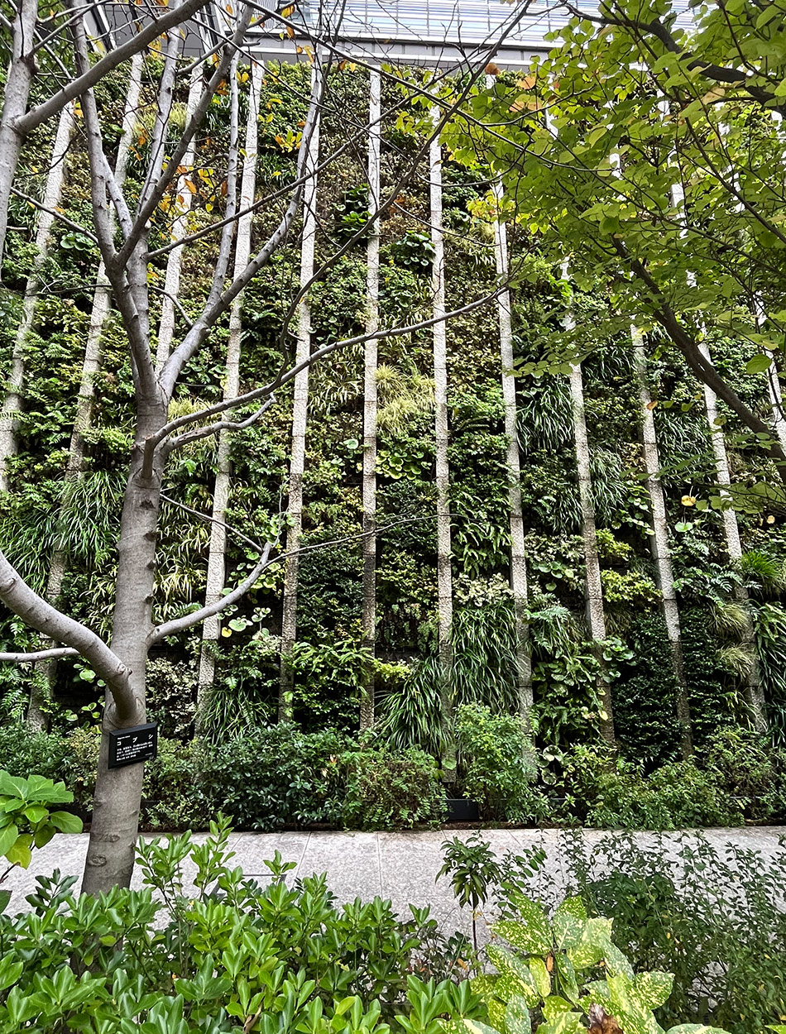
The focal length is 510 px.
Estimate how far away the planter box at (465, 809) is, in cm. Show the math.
Endpoints: (446, 812), (479, 812)
Physical span ~ 25.6 cm
Span in pixels = 479 - 446 = 33 px
Depth = focal length * physical span / span in pixels = 510 * 25.6 / 33 = 395.6 cm
